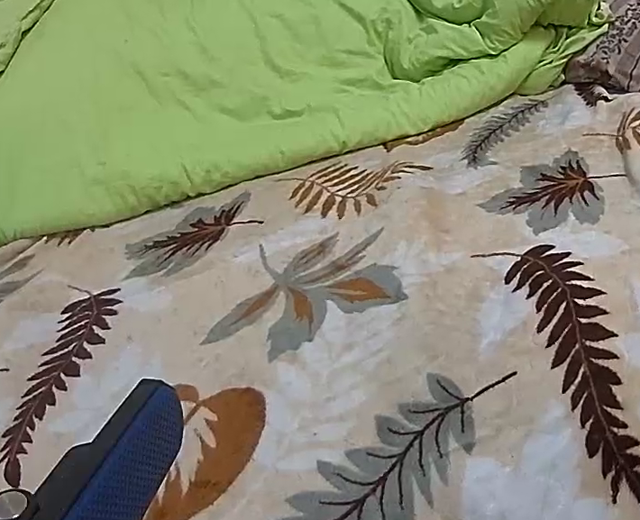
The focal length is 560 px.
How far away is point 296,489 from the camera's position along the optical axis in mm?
262

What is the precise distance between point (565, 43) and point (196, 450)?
73.8 centimetres

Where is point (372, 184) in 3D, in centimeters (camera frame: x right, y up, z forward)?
(5.4, 7.8, 56.5)

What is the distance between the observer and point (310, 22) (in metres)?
0.761

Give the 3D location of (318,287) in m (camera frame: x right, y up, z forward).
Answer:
(-0.001, -0.021, 0.431)

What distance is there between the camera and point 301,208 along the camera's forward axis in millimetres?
562

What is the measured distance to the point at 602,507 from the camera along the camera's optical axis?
0.215m

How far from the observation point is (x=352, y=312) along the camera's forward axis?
1.288 ft

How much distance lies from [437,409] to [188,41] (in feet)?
2.085

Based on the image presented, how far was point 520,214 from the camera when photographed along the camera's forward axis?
457 mm

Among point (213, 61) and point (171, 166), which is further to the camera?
point (213, 61)

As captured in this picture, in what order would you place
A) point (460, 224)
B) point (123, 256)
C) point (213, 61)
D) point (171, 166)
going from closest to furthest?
point (460, 224) < point (123, 256) < point (171, 166) < point (213, 61)

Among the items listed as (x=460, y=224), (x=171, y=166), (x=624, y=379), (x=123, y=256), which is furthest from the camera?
(x=171, y=166)

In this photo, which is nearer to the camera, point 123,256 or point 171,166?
point 123,256

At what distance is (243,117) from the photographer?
2.302ft

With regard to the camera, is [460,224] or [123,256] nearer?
[460,224]

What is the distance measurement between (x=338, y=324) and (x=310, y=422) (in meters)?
0.094

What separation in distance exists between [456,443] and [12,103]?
68.2 centimetres

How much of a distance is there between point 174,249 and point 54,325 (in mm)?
150

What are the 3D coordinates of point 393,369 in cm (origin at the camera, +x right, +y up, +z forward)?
(4.2, -6.5, 32.3)

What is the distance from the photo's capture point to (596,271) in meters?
0.351

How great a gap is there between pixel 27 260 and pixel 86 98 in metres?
0.225

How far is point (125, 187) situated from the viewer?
631mm
